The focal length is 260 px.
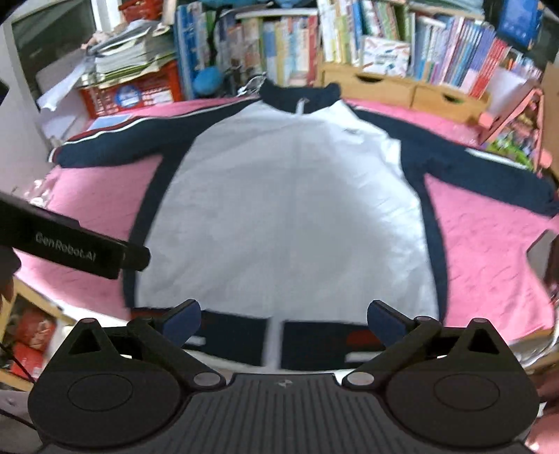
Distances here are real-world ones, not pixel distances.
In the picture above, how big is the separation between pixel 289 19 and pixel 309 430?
0.713 meters

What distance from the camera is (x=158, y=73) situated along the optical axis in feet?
1.777

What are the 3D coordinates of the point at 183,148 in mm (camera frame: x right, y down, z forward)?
(-188, -174, 454)

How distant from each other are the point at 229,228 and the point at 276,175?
0.391ft

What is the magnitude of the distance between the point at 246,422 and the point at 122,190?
487 mm

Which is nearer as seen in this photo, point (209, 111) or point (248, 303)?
point (248, 303)

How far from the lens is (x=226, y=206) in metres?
0.352

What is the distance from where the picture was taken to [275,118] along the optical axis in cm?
49.8

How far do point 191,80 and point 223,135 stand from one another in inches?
10.70

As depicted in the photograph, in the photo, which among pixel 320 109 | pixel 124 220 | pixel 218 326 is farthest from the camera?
pixel 320 109

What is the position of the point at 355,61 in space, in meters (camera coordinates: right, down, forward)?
(0.192, -0.458, 0.537)

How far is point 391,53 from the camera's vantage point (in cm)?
47.1

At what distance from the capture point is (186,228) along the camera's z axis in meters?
0.332

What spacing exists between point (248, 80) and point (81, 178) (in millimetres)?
489

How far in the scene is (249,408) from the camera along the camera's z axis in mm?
45

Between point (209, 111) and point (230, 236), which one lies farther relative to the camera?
point (209, 111)

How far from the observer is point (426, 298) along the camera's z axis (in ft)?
0.886

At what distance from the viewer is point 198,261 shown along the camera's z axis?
0.299 m

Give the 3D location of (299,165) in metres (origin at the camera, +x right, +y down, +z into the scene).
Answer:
(0.030, -0.117, 0.402)

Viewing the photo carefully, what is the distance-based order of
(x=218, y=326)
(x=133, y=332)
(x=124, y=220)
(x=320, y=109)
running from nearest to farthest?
(x=133, y=332) → (x=218, y=326) → (x=124, y=220) → (x=320, y=109)

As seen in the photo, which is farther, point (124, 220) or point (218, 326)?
point (124, 220)

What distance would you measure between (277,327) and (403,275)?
0.517ft

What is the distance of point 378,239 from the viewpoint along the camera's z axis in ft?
1.024
